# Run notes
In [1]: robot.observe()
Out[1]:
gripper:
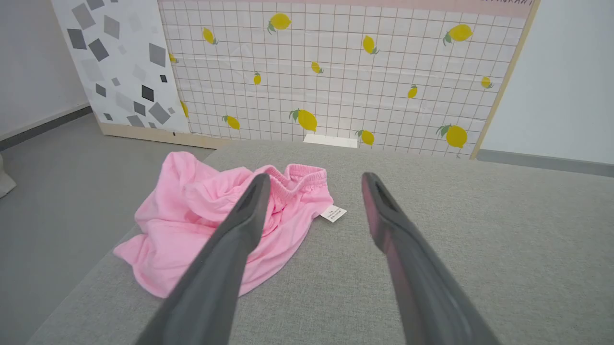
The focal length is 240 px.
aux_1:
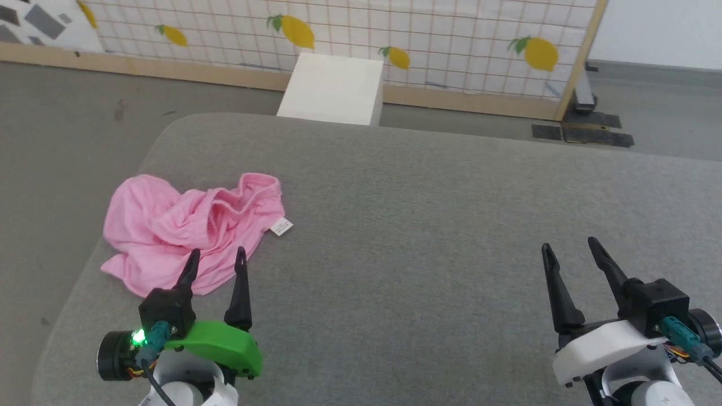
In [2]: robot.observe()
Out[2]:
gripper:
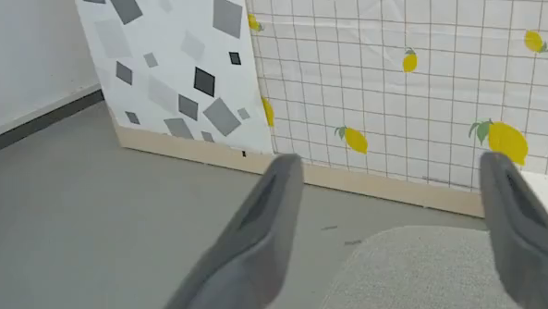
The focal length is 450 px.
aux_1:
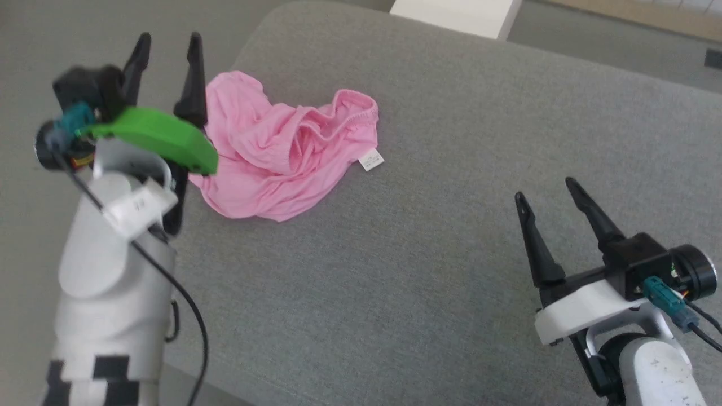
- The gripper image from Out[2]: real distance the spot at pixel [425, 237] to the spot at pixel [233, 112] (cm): 78.0
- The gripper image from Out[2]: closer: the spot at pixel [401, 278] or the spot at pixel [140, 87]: spot at pixel [401, 278]
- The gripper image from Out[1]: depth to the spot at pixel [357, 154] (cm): 44.6
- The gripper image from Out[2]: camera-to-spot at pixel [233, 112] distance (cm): 115.5
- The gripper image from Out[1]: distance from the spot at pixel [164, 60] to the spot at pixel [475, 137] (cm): 122.1
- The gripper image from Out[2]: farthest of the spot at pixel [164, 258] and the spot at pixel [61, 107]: spot at pixel [61, 107]
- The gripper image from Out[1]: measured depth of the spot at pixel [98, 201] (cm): 82.8
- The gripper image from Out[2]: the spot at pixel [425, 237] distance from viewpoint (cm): 43.9
